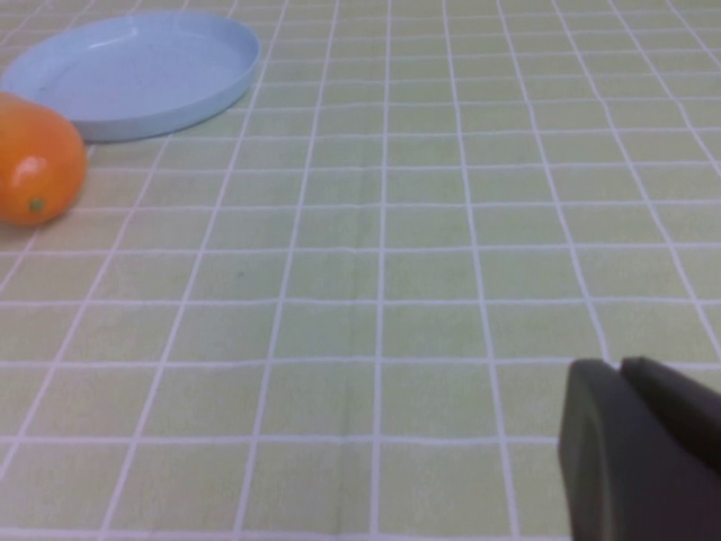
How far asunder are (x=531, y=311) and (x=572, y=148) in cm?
13.8

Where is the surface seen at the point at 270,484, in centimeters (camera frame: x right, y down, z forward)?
(-2.8, 7.3, 23.9)

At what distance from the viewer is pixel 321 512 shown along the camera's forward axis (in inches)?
9.10

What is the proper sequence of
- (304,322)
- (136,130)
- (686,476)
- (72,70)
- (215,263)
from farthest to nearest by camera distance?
(72,70)
(136,130)
(215,263)
(304,322)
(686,476)

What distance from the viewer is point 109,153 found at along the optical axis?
406mm

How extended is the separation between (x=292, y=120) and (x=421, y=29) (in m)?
0.155

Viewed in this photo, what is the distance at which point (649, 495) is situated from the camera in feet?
0.254

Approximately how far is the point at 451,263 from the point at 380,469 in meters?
0.117

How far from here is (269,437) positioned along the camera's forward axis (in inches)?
9.97

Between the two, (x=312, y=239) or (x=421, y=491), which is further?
(x=312, y=239)

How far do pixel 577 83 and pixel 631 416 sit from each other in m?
0.396

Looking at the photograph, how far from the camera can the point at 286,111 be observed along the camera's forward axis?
43.7 centimetres

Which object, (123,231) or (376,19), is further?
(376,19)

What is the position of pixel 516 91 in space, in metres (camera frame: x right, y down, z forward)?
(0.108, -0.121, 0.442)

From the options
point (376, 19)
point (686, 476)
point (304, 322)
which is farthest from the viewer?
point (376, 19)

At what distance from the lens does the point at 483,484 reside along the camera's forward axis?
23.8 centimetres

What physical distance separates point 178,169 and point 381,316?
166 millimetres

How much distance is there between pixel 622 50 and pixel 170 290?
0.360 m

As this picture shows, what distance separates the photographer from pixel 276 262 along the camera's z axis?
0.328 meters

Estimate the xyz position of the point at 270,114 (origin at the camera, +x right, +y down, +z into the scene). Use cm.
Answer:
(-5.1, -10.5, 43.6)

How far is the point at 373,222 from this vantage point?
0.349m

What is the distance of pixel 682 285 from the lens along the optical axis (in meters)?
0.307
